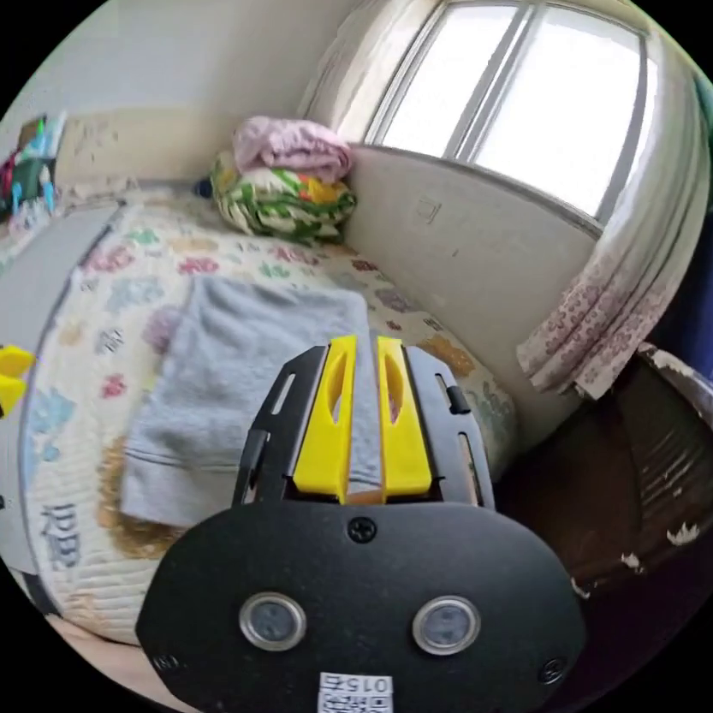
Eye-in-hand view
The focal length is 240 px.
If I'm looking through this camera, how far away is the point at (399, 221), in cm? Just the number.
128.4
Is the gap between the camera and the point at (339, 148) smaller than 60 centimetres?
No
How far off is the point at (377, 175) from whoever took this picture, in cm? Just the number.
130.1
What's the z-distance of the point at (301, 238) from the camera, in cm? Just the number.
135.4
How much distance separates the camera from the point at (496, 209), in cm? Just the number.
88.7
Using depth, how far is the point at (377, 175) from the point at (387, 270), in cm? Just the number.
65.8
